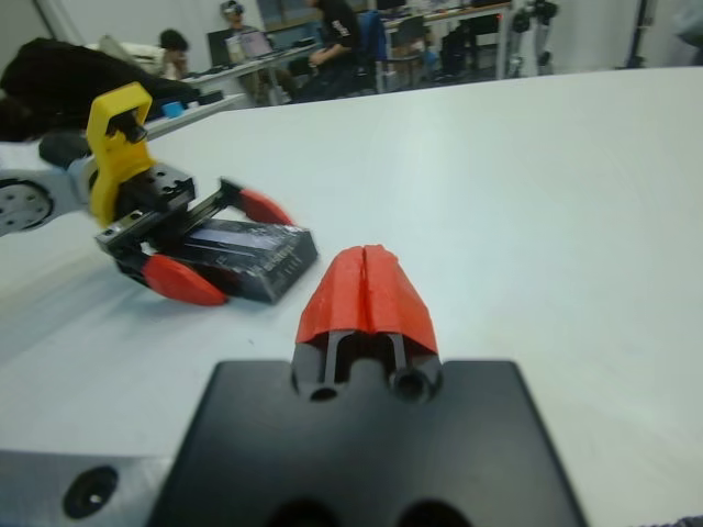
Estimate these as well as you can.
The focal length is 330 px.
A string stretched from the spot at (x=434, y=60) to the spot at (x=579, y=432) would measure 12.4 feet.
The distance between the lens and the spot at (x=597, y=63) is 8.4 feet.
The spot at (x=297, y=15) sits 11.0 feet from the camera.
The z-distance from the camera to the spot at (x=93, y=30) is 7.8 feet.
A straight line from the spot at (x=456, y=312) to the spot at (x=93, y=30) would be 11.8 feet long.
Of the spot at (x=649, y=287) and the spot at (x=579, y=432), the one sitting further away is the spot at (x=649, y=287).
The estimated depth of the spot at (x=456, y=312) from the camera is 0.6 feet.
